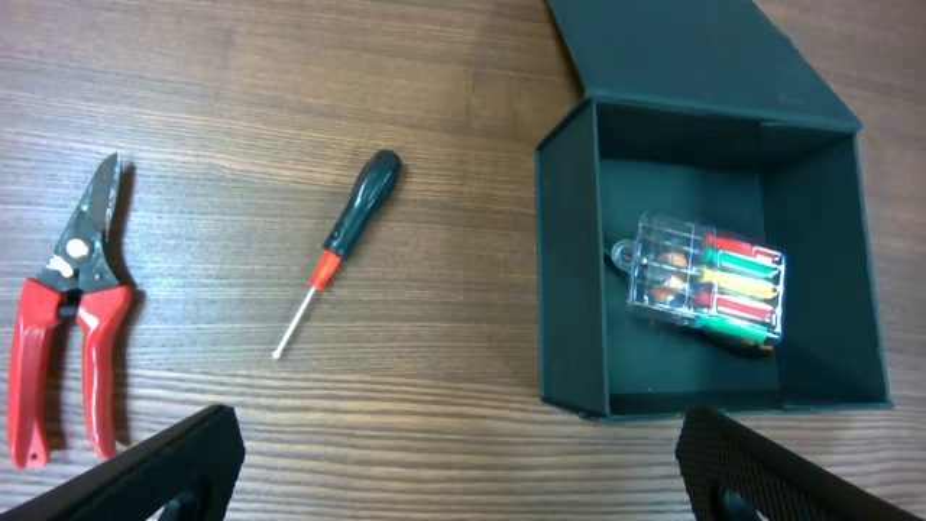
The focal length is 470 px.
alignment offset from the gripper's centerline to the lid = right: 6 inches, up: 2 inches
lateral move to align with the dark-handled screwdriver = left: 2 inches
axial distance tip to the lid = 11 inches
jaw tips to the dark-handled screwdriver forward along the gripper's pointing direction = 9 inches
